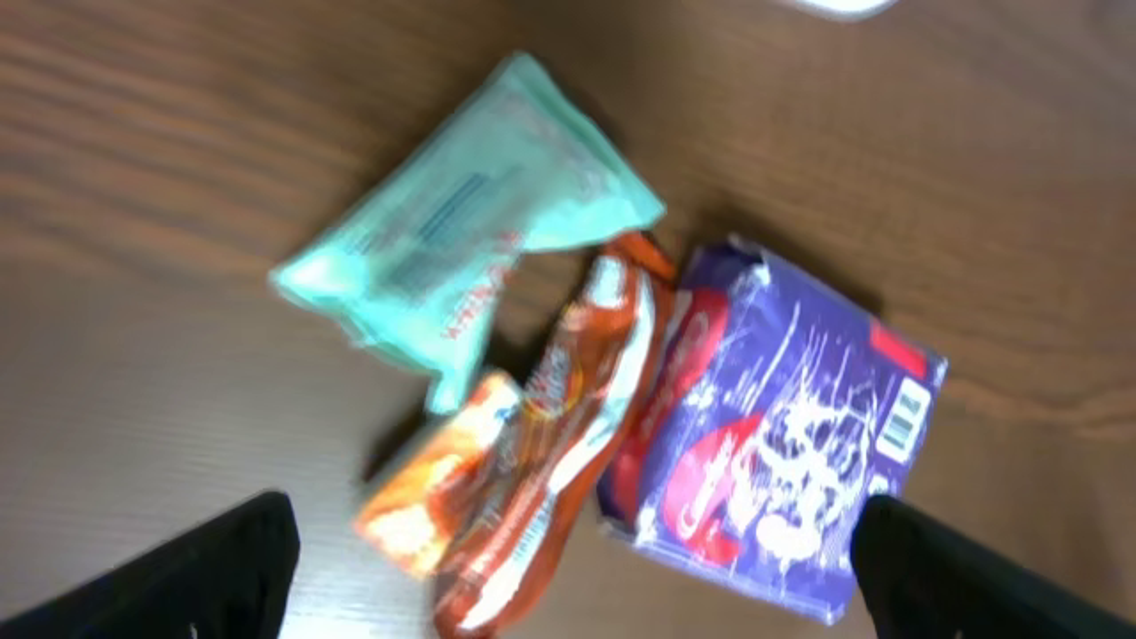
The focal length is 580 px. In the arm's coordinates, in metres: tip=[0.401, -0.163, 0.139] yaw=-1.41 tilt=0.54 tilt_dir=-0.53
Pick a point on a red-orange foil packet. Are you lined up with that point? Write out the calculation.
Red-orange foil packet: at (565, 432)
Where the gripper would land: (453, 400)
Error right in the image ≈ 0.039 m
Error up in the image ≈ -0.013 m
Image right, in the arm's axes = (cos(yaw), sin(yaw)) = (cos(-1.41), sin(-1.41)) = (0.160, -0.987)
Image up, in the arm's axes = (-sin(yaw), cos(yaw)) = (0.987, 0.160)
Move = error right × image right + error up × image up = 0.039 × (0.160, -0.987) + (-0.013) × (0.987, 0.160) = (-0.007, -0.041) m
Goal = tip + move = (0.401, -0.163) + (-0.007, -0.041) = (0.394, -0.204) m
Length of the move = √((-0.007)² + (-0.041)²) = 0.042 m
Lined up (within 0.02 m)? 0.042 ≥ 0.02, so no
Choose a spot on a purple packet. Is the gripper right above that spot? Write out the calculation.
Purple packet: at (778, 433)
Where the gripper would land: (453, 400)
Error right in the image ≈ 0.121 m
Error up in the image ≈ -0.017 m
Image right, in the arm's axes = (cos(yaw), sin(yaw)) = (cos(-1.41), sin(-1.41)) = (0.160, -0.987)
Image up, in the arm's axes = (-sin(yaw), cos(yaw)) = (0.987, 0.160)
Move = error right × image right + error up × image up = 0.121 × (0.160, -0.987) + (-0.017) × (0.987, 0.160) = (0.003, -0.122) m
Goal = tip + move = (0.401, -0.163) + (0.003, -0.122) = (0.404, -0.285) m
Length of the move = √(0.003² + (-0.122)²) = 0.122 m
Lined up (within 0.02 m)? 0.122 ≥ 0.02, so no
